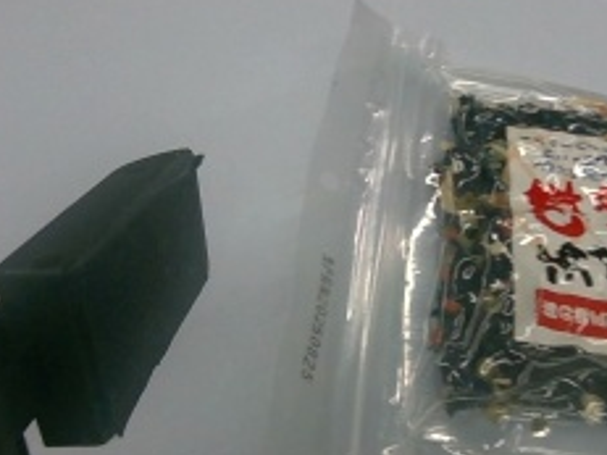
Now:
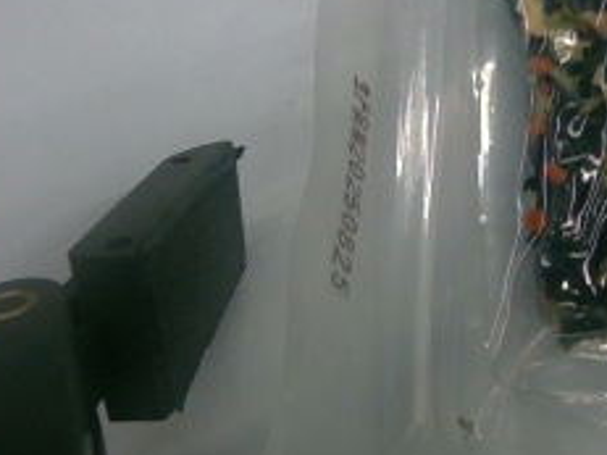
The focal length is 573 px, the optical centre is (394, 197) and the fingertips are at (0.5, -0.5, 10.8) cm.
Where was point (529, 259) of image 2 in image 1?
[431, 361]
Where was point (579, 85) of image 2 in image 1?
[473, 245]
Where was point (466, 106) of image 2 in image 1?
[397, 264]
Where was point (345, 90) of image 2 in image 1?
[316, 263]
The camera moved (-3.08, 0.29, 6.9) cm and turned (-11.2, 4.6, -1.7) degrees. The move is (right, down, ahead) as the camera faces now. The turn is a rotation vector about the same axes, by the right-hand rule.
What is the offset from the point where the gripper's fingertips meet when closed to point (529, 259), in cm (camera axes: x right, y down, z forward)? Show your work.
Same point in image 1: (431, 361)
Lens distortion: small
Corrected for the turn = (431, 361) rotated by (11.2, -4.6, 1.7) degrees = (381, 245)
Parallax in x = 381 − 529 = -148 px
Pixels from centre = 381 − 394 = -13 px
Depth = (focal length × move right − pixels from centre × move ahead) ÷ parallax = (573 × (-3.08) − (-13) × 6.9) ÷ (-148) = (-1764.84 − (-89.7)) ÷ (-148) = -1675.14 ÷ (-148) = 11.3 cm
Right of the camera = (x − centre x) × depth ÷ focal length = (529 − 394) × 11.3 ÷ 573 = 2.7 cm
Down from the camera = (y − centre y) × depth ÷ focal length = (259 − 197) × 11.3 ÷ 573 = 1.2 cm
From the fingertips = (right, down, depth) − fingertips = (2.7, 1.2, 11.3) − (0.5, -0.5, 10.8) = (2.2, 1.7, 0.5) cm
Would closing now pinch that exact spot? maybe
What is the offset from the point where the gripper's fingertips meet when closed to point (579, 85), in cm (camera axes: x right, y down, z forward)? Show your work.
Same point in image 1: (473, 245)
Lens distortion: small
Corrected for the turn = (473, 245) rotated by (11.2, -4.6, 1.7) degrees = (427, 134)
Parallax in x = 427 − 579 = -152 px
Pixels from centre = 427 − 394 = 33 px
Depth = (focal length × move right − pixels from centre × move ahead) ÷ parallax = (573 × (-3.08) − 33 × 6.9) ÷ (-152) = (-1764.84 − 227.7) ÷ (-152) = -1992.54 ÷ (-152) = 13.1 cm
Right of the camera = (x − centre x) × depth ÷ focal length = (579 − 394) × 13.1 ÷ 573 = 4.2 cm
Down from the camera = (y − centre y) × depth ÷ focal length = (85 − 197) × 13.1 ÷ 573 = -2.6 cm
From the fingertips = (right, down, depth) − fingertips = (4.2, -2.6, 13.1) − (0.5, -0.5, 10.8) = (3.7, -2.1, 2.3) cm
Would closing now pinch that exact spot? no
